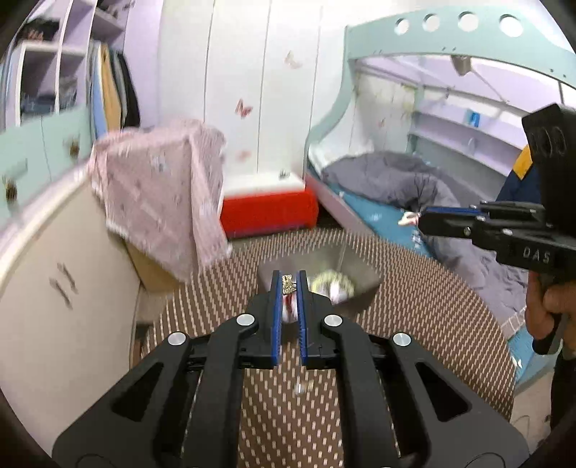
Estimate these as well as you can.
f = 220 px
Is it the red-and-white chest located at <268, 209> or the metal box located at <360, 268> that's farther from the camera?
red-and-white chest
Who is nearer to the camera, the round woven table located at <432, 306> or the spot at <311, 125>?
round woven table located at <432, 306>
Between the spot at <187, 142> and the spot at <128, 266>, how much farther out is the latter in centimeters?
14.7
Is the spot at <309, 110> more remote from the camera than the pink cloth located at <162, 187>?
Yes.
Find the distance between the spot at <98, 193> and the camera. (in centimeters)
63.7
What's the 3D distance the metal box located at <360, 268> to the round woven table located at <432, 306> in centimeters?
15.3
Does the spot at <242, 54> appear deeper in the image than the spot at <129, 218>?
Yes.
